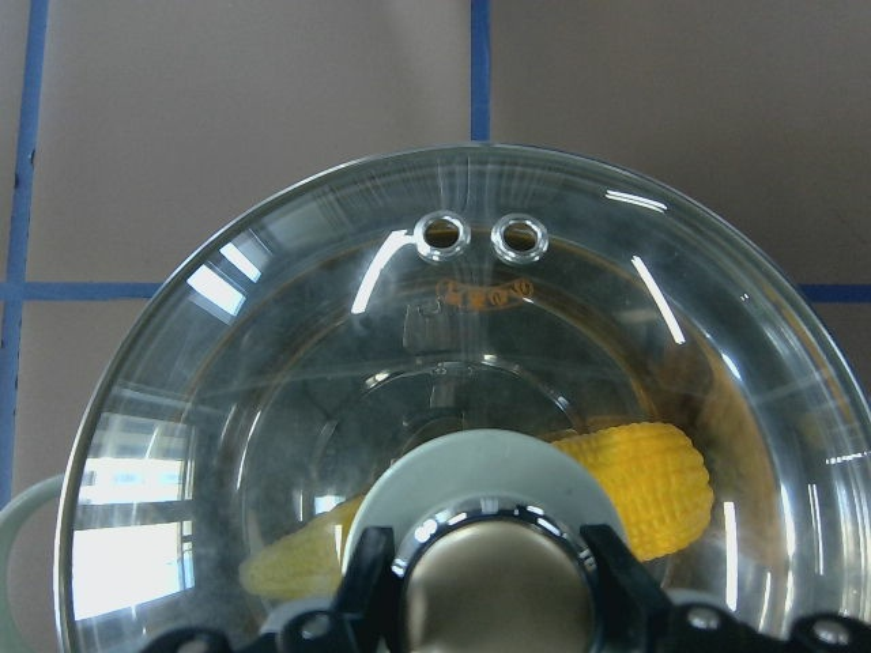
In 3D, how far are the fingertips from the beige ball knob seen at column 490, row 578? Measure in cm. Return JSON. -> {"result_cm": 3.3}
